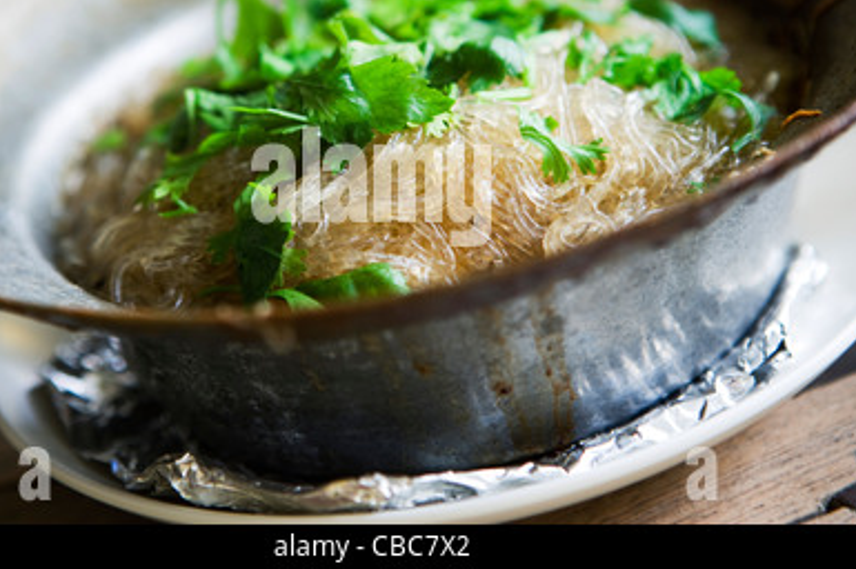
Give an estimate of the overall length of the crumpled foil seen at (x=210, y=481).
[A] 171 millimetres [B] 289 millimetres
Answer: [A]
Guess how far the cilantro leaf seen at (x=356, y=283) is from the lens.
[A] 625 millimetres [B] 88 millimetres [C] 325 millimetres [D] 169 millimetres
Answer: [C]
